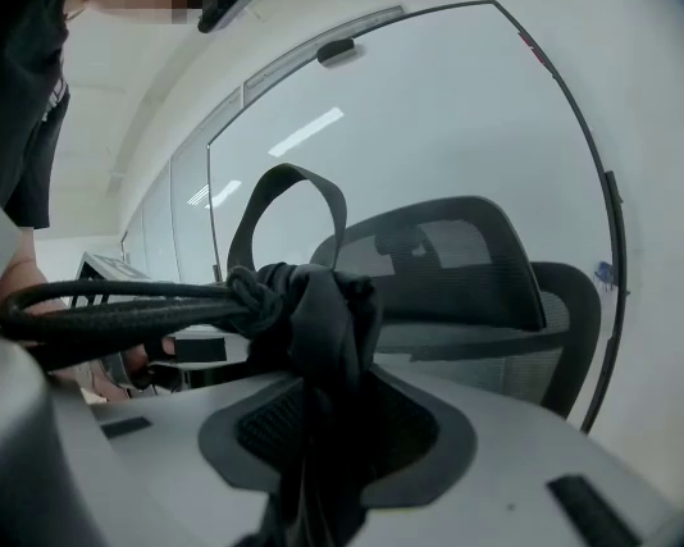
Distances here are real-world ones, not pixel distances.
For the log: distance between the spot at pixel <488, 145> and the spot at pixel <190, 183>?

Approx. 75.0 inches.

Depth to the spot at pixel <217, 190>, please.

Approx. 26.9 inches.

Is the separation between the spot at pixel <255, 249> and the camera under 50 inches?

Yes.

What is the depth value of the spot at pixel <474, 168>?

Approx. 13.1 inches.

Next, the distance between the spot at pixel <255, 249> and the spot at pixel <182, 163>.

Approx. 63.3 inches.

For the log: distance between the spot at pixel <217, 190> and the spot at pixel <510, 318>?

Approx. 38.0 inches.

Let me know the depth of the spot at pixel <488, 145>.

Approx. 12.1 inches.

